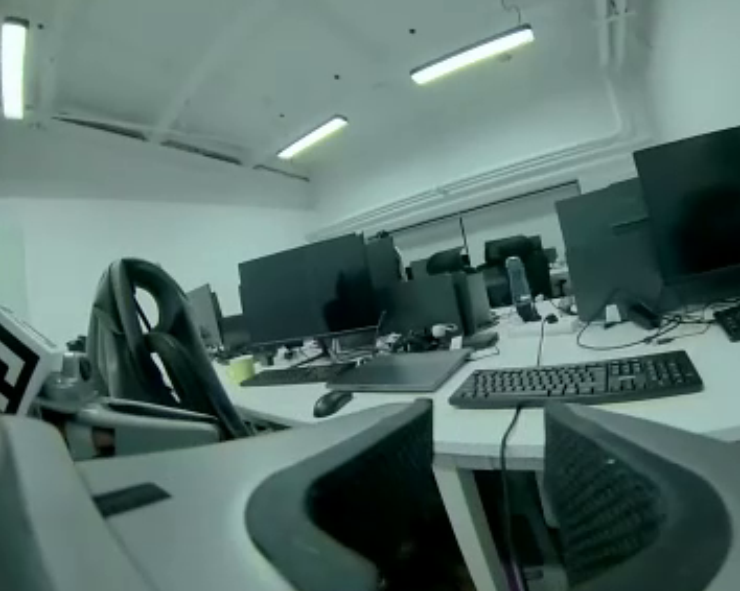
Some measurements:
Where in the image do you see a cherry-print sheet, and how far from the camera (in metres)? I can't find the cherry-print sheet in this picture.
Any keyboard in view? Yes.
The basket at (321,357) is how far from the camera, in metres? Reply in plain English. I can't tell, because I don't see any basket.
